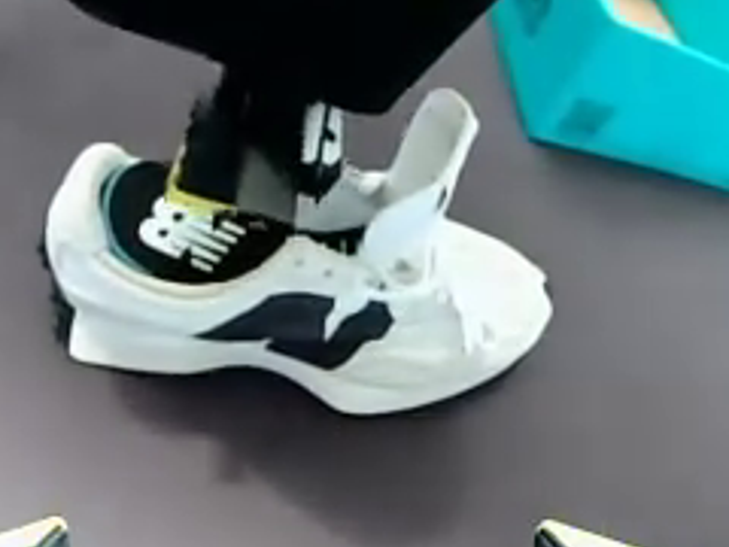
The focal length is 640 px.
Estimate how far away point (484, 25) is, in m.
0.58
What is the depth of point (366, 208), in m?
0.32
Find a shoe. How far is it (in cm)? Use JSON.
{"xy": [378, 305], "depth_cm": 32.0}
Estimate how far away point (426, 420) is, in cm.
37.3
